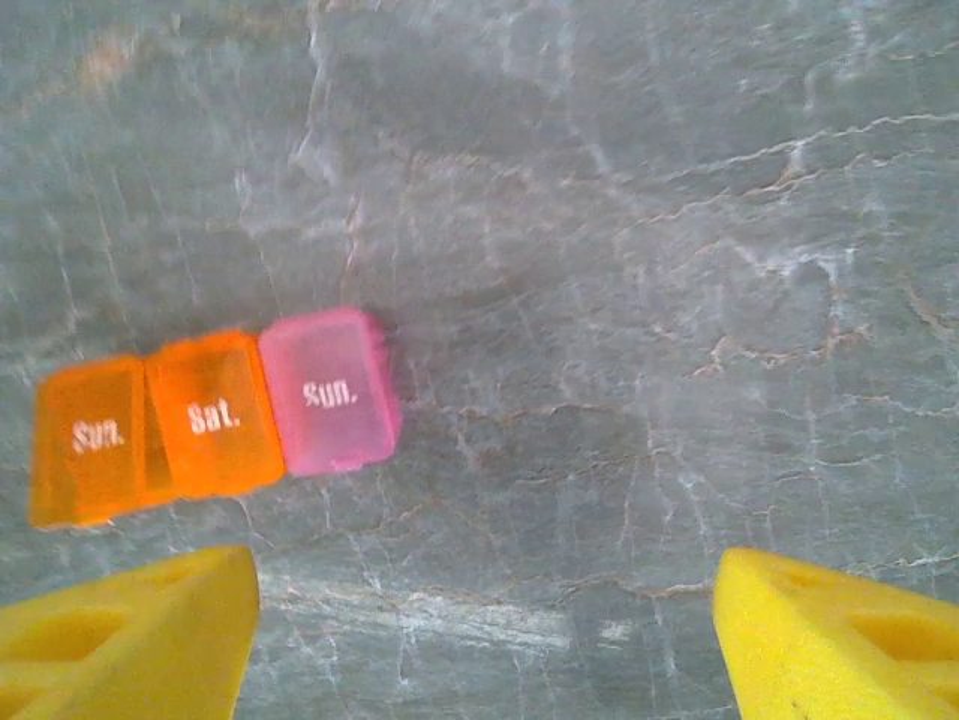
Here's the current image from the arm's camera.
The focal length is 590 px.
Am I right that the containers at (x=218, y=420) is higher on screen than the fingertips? yes
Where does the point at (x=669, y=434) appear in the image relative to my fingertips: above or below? above
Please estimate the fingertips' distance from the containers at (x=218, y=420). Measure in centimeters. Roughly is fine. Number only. 9
